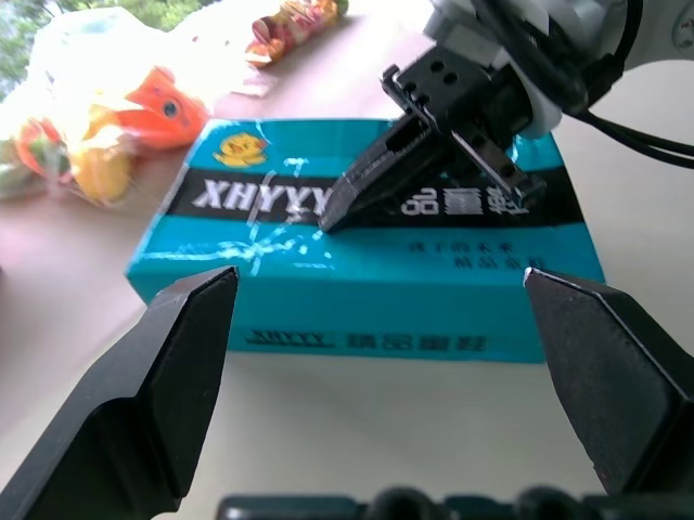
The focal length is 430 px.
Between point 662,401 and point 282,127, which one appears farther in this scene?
point 282,127

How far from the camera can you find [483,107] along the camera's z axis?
0.18m

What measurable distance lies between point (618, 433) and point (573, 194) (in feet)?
0.57

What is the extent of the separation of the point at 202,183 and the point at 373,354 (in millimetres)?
138

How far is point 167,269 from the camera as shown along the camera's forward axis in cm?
20.7

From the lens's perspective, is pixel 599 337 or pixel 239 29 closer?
pixel 599 337

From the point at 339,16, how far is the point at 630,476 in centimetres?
63.6

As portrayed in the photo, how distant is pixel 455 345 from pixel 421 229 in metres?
0.07

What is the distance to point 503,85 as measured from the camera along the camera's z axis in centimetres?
17.7

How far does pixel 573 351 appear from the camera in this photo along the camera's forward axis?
0.270 feet

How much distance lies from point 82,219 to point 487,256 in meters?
0.33

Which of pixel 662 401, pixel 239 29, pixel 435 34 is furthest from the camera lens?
pixel 239 29

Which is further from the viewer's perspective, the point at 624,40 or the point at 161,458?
the point at 624,40

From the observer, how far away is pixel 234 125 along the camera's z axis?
279mm

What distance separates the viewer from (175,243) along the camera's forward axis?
0.22 meters

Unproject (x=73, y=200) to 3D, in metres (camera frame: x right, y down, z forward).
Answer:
(-0.239, -0.055, 0.370)

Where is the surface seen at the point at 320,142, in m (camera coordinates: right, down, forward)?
(-0.016, -0.074, 0.261)

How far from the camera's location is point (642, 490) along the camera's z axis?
0.211ft

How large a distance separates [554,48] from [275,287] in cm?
15.6

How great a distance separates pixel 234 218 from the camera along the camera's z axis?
0.23m

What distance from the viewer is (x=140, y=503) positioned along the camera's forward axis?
6.5 cm

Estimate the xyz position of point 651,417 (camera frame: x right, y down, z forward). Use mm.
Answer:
(45, 23, 63)

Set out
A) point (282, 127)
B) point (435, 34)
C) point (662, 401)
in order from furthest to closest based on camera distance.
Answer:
point (282, 127) > point (435, 34) > point (662, 401)
